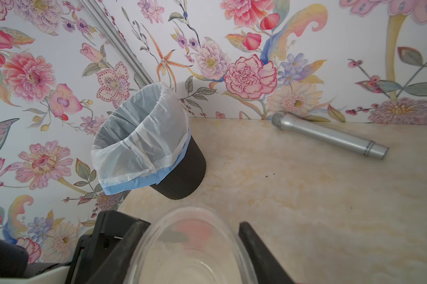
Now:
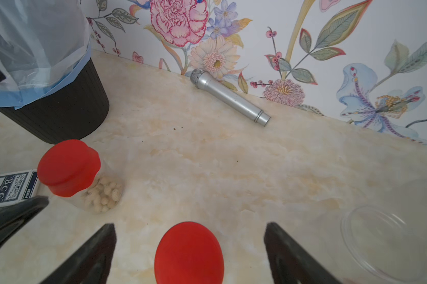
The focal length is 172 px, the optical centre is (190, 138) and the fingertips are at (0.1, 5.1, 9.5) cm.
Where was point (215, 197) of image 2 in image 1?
[331, 253]
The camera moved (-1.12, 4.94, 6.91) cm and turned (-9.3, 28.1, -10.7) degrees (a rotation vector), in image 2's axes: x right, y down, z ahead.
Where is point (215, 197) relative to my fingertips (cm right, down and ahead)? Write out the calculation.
Match in image 1: (331, 253)
Lens distortion: small, but non-square pixels can throw off triangulation
Depth by eye: about 32.1 cm
Right of the camera: about 4.8 cm
Down from the camera: about 10.4 cm
Offset = (right, down, depth) - fingertips = (4.8, 10.4, 32.1) - (0.1, 5.1, 9.5) = (4.7, 5.3, 22.6) cm
Between the fingers? no
